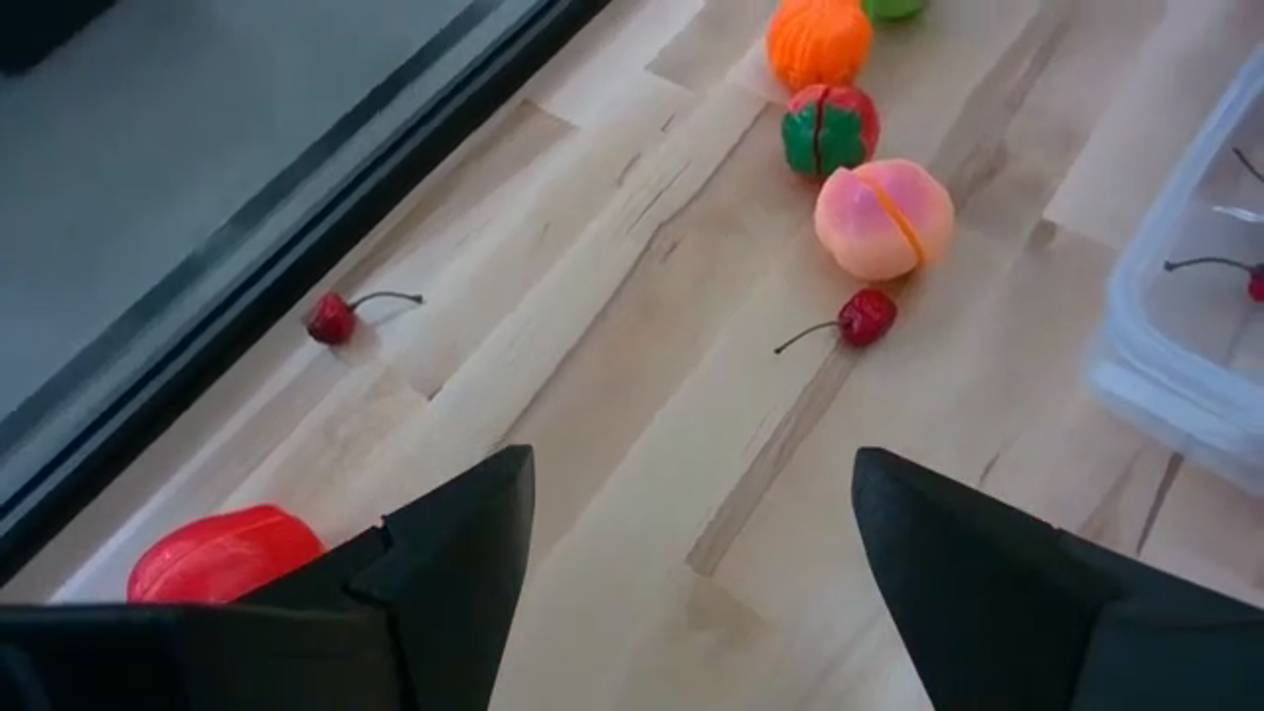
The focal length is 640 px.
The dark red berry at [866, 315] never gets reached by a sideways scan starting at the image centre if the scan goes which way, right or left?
Left.
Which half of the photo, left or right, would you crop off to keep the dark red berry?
Left.
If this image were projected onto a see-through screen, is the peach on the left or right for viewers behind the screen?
Left.
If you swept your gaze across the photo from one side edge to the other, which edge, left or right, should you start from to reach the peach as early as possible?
Right.
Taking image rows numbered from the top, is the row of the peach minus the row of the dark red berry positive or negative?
Negative.
